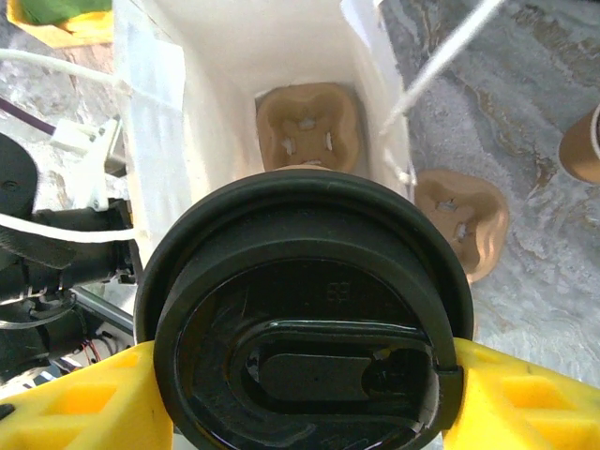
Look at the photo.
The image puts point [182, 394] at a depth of 83 millimeters.
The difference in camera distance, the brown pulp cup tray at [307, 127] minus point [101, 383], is 355 millimeters.
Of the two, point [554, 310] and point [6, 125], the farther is point [6, 125].
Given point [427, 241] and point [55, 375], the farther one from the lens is point [55, 375].
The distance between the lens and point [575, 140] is 333 millimeters.
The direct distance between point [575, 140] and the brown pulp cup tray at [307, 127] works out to 264 millimeters.
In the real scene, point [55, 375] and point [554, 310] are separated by 594 millimeters, point to point.
